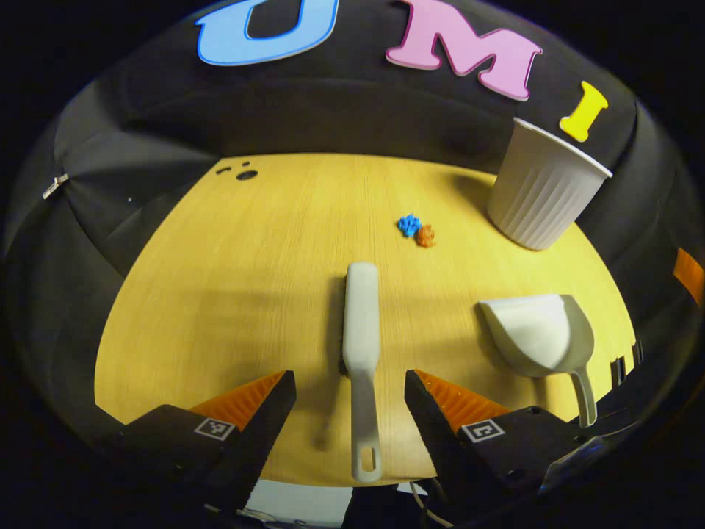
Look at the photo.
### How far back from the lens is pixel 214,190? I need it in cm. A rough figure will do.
44cm.

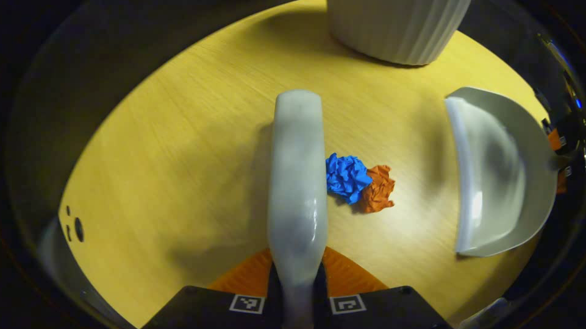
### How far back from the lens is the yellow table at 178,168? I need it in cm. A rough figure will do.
18cm.

